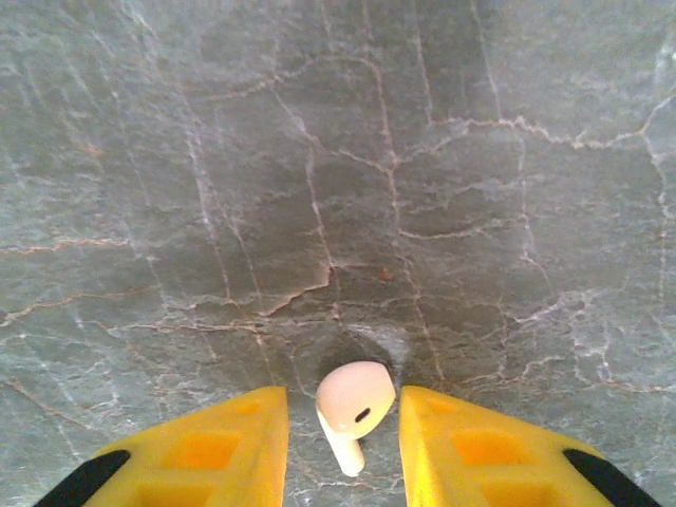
For alignment with the small white plastic earbud, how should the TCP move across and up or down in its own frame? Answer in a sentence.
It needs 0.2 centimeters to the right and 0.7 centimeters up.
If I'm looking through this camera, how far away is the small white plastic earbud? Answer in a sentence.
Its depth is about 8.7 centimeters.
